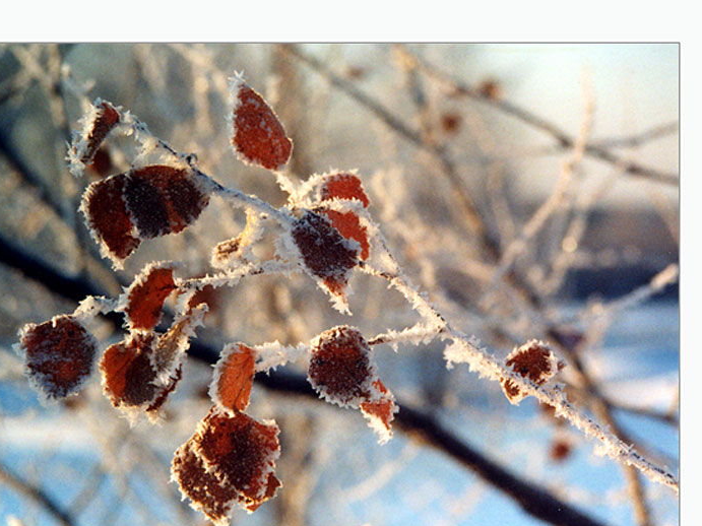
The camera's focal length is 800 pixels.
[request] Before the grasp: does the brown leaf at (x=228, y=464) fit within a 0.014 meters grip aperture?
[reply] nope
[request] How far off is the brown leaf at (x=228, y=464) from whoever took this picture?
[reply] Approximately 23.5 centimeters.
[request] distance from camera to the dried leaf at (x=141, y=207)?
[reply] Roughly 21.6 centimeters from the viewpoint.
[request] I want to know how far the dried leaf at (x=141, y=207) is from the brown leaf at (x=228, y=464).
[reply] Around 7.9 centimeters.
